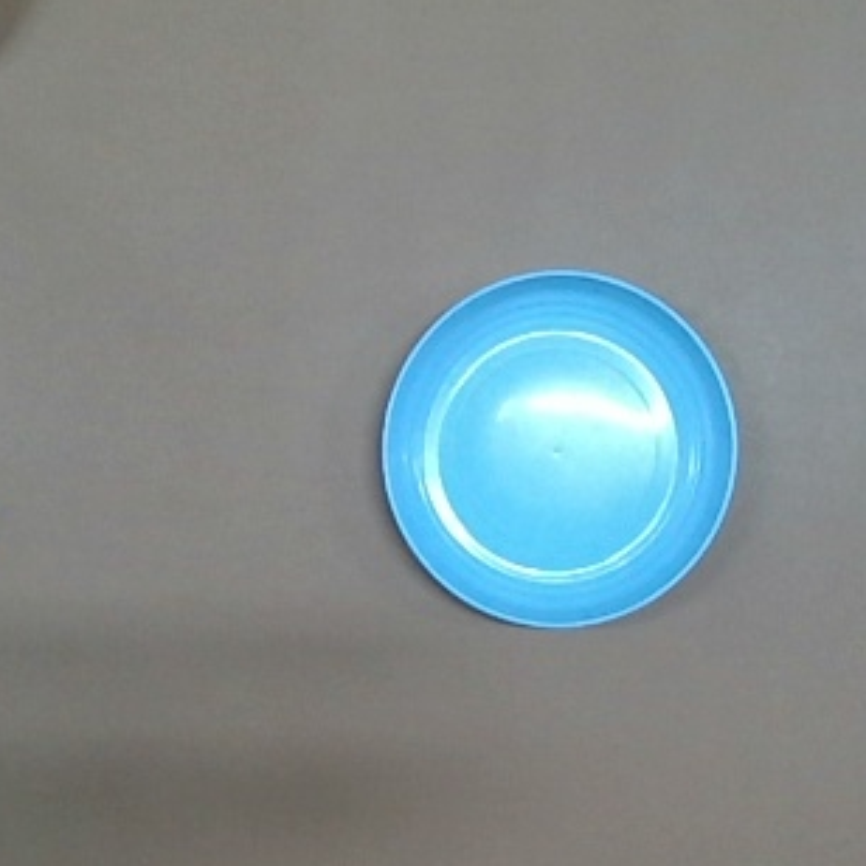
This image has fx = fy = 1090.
> Width of the blue plate please.
19.5 cm.
